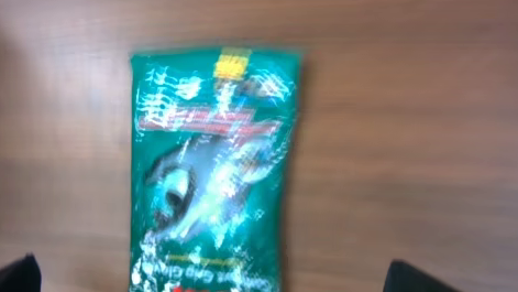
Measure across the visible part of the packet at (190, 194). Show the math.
Actual size: about 13.0 cm
Endpoints: (131, 194), (282, 196)
Size in the image = sqrt((282 - 131)^2 + (196 - 194)^2) = 151 px
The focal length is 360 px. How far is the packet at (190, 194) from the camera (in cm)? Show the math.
Distance = focal length * actual size / size in the image = 360 * 13.0 / 151 = 31.0 cm
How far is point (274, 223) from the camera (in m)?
0.288
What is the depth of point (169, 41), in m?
0.308
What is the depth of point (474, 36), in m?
0.255
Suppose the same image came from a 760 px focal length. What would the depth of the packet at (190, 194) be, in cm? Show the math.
Distance = focal length * actual size / size in the image = 760 * 13.0 / 151 = 65.4 cm
